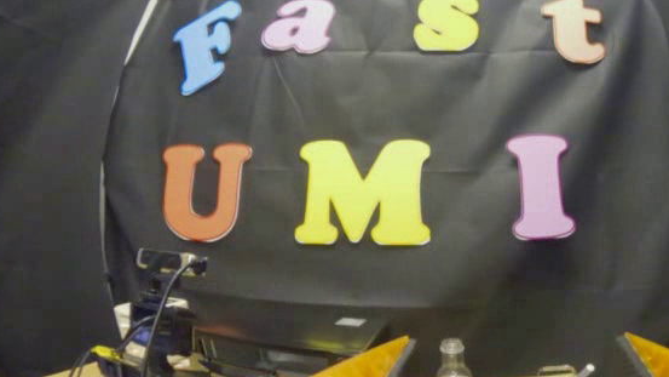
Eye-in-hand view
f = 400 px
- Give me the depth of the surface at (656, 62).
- 808 mm
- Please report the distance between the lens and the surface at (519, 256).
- 876 mm
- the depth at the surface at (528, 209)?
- 886 mm
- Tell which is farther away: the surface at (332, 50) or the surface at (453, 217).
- the surface at (332, 50)
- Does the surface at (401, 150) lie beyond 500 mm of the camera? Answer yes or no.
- yes
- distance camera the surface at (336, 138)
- 1074 mm
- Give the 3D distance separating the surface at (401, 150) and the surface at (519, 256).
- 440 mm
